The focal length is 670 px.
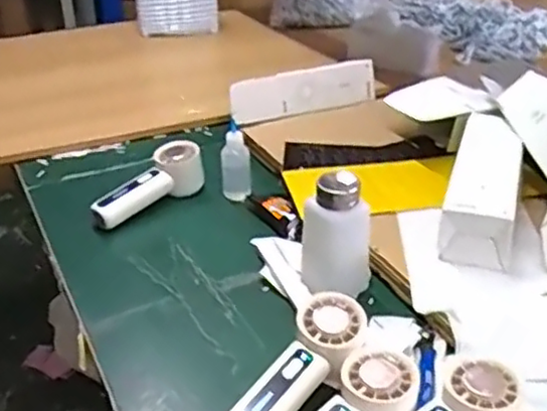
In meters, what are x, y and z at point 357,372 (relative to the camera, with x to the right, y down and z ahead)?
(0.064, 0.127, 0.510)

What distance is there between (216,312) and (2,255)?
1.478 m

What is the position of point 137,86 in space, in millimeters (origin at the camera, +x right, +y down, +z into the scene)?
(-258, -225, 1250)

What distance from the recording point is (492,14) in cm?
134.0

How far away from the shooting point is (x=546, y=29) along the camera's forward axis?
131.2 cm

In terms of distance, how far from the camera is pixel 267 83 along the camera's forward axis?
995 mm

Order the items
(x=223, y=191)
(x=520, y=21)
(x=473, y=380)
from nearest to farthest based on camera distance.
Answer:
(x=473, y=380), (x=223, y=191), (x=520, y=21)

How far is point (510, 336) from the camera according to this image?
0.596 meters

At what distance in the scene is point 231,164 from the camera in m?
0.825

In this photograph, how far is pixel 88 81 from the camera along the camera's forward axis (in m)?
1.234

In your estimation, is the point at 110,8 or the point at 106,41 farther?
the point at 110,8

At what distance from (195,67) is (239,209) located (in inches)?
22.56

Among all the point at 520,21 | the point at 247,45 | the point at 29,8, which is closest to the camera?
the point at 520,21

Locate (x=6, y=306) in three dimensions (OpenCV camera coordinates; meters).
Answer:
(-0.712, 0.270, 1.753)

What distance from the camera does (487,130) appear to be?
78.8 centimetres

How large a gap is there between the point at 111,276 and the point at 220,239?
159 mm

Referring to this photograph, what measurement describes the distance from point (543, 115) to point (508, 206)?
0.184 meters

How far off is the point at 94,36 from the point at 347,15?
0.535 meters

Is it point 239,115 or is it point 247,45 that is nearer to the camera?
point 239,115

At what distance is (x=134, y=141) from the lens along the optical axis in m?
1.003

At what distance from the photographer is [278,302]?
67.2 cm

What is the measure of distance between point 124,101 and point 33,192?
38.4 centimetres

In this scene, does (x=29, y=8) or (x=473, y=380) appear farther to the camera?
(x=29, y=8)
